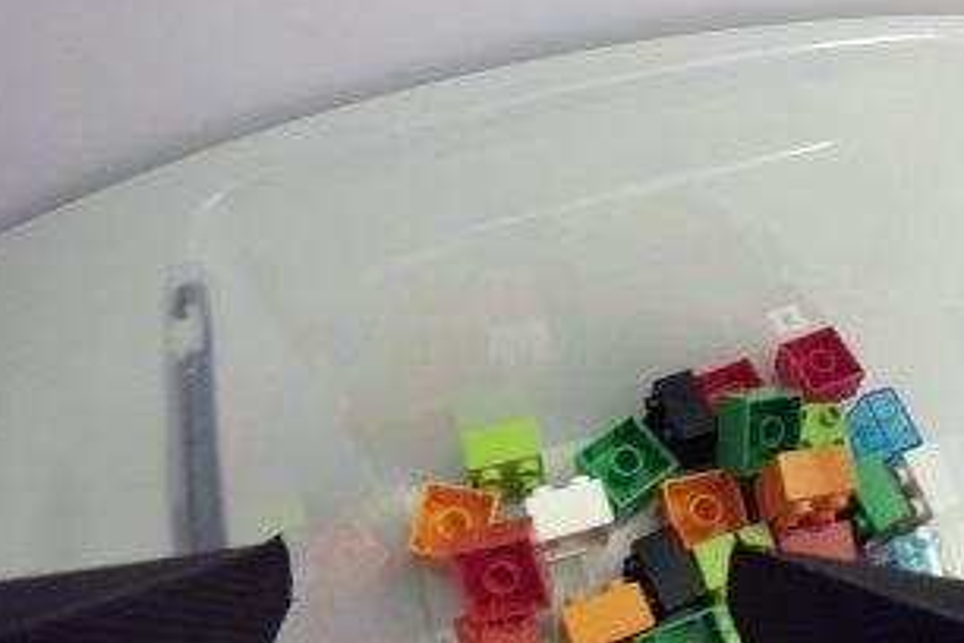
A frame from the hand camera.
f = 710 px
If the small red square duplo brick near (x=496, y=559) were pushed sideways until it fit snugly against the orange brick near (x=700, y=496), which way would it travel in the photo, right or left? right
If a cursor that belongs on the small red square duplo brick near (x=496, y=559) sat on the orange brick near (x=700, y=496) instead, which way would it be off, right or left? right
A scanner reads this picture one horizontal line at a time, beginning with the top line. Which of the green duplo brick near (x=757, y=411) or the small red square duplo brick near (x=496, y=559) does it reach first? the green duplo brick
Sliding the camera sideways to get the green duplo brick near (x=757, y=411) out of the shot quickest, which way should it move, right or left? left
